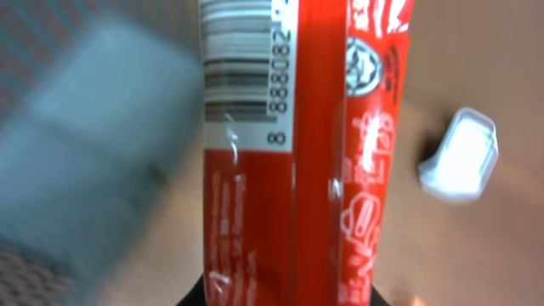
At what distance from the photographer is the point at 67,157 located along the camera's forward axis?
370 mm

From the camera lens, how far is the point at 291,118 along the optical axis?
0.203ft

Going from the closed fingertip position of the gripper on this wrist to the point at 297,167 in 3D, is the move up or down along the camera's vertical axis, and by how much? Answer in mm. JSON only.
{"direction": "up", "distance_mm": 31}

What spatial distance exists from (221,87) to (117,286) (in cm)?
42.8

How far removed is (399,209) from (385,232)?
0.053 metres

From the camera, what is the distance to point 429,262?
506mm

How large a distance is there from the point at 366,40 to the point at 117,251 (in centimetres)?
41.8

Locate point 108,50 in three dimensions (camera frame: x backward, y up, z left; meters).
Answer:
(-0.408, 0.154, 0.245)

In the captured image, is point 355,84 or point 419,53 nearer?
point 355,84

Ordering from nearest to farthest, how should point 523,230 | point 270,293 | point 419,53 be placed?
point 270,293 < point 419,53 < point 523,230

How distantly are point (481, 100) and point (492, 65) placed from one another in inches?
3.83

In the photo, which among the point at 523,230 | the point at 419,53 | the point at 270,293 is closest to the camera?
the point at 270,293

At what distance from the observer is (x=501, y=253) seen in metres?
0.547

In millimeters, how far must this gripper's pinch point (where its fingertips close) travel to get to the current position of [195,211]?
357

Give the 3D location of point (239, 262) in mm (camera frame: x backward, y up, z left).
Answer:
(-63, -25, 8)

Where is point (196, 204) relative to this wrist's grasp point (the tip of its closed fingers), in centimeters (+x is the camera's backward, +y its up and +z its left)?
(-33.5, -4.5, 11.7)

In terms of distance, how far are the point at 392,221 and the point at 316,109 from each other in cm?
50.9

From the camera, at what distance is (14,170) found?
0.346 m

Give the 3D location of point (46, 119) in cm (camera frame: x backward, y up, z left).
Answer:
(-36.9, 4.7, 30.5)

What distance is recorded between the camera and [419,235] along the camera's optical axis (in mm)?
512

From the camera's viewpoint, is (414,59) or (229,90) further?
(414,59)

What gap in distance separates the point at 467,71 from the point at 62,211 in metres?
0.691

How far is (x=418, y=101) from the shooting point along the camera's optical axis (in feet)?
1.907

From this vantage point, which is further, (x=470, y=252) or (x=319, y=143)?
(x=470, y=252)

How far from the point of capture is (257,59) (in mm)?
61

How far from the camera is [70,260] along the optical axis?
353 millimetres

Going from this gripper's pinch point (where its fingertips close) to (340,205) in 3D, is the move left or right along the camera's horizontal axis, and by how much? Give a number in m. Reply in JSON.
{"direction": "right", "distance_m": 0.016}
